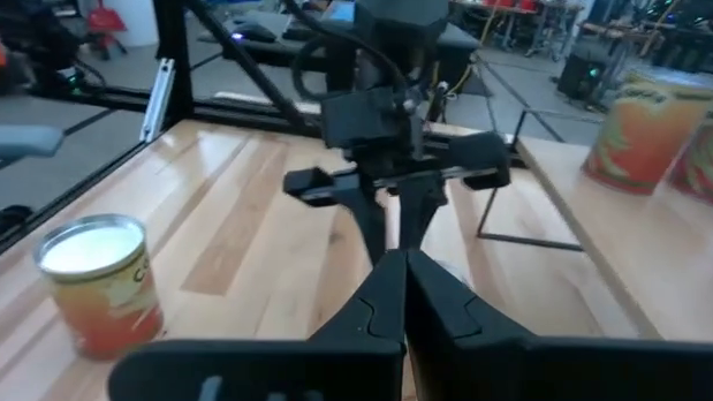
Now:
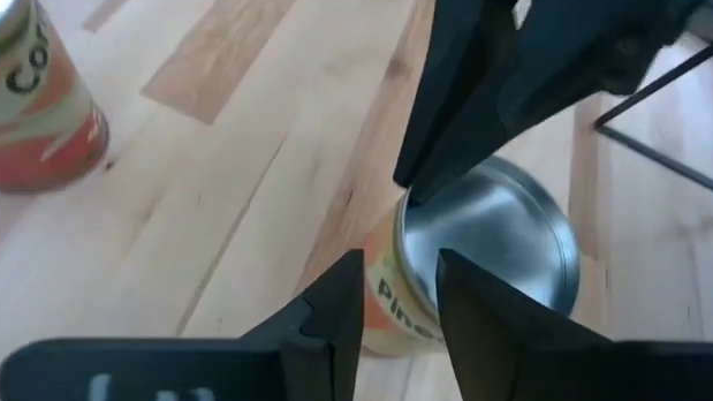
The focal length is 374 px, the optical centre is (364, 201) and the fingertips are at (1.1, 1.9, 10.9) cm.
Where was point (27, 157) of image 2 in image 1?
[125, 326]
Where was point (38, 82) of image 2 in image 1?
[143, 277]
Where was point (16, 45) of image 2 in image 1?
[137, 261]
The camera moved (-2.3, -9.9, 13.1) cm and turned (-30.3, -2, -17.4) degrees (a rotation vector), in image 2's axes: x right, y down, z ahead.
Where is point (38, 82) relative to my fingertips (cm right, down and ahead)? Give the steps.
Same point in image 1: (143, 277)
Lens distortion: small
Corrected for the turn = (143, 277) rotated by (30.3, 2, 17.4) degrees = (161, 2)
Shift in x = 161 - 38 = 123 px
Pixels from centre = 161 - 364 = -203 px
Depth = (focal length · move right - pixels from centre · move ahead) / shift = (374 · (-2.3) - (-203) · 13.1) / 123 = (-860.2 - (-2659.3)) / 123 = 1799.1 / 123 = 14.6 cm
Right of the camera ≈ -12.9 cm
Down from the camera ≈ -4.7 cm
From the fingertips = (right, down, depth) - fingertips = (-12.9, -4.7, 14.6) - (1.1, 1.9, 10.9) = (-14.0, -6.6, 3.7) cm
Would closing now pinch that exact spot? no
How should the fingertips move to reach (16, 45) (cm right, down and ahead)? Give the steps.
Same point in image 1: (137, 261)
Lens distortion: small
Corrected for the turn = (137, 261) rotated by (30.3, 2, 17.4) degrees = (155, -19)
Shift in x = 155 - 16 = 139 px
Pixels from centre = 155 - 364 = -209 px
Depth = (focal length · move right - pixels from centre · move ahead) / shift = (374 · (-2.3) - (-209) · 13.1) / 139 = (-860.2 - (-2737.9)) / 139 = 1877.7 / 139 = 13.5 cm
Right of the camera ≈ -12.7 cm
Down from the camera ≈ -5.7 cm
From the fingertips = (right, down, depth) - fingertips = (-12.7, -5.7, 13.5) - (1.1, 1.9, 10.9) = (-13.8, -7.6, 2.6) cm
Would closing now pinch that exact spot? no
